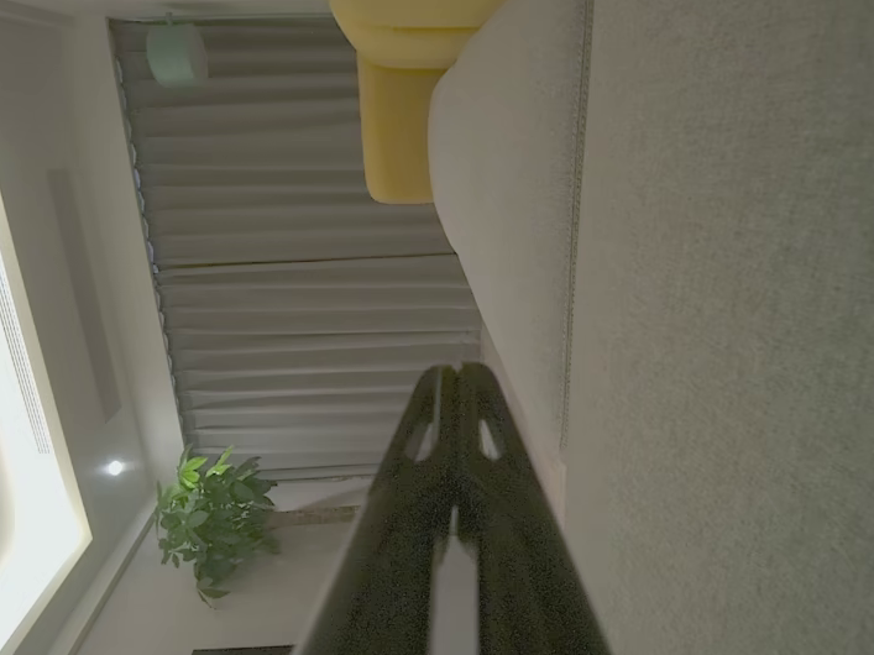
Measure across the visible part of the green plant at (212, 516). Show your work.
True size ≈ 72.6 cm
Endpoints: (161, 562), (260, 475)
Apparent size = √((260 − 161)² + (562 − 475)²) = 132 px
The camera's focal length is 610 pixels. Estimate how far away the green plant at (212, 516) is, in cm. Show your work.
Distance from the camera = focal length × true size / apparent size = 610 × 72.6 / 132 = 335.5 cm
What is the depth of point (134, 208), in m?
3.603
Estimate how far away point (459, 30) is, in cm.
149.9
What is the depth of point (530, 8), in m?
0.627
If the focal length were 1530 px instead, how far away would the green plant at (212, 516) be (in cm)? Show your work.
Distance from the camera = focal length × true size / apparent size = 1530 × 72.6 / 132 = 841.5 cm
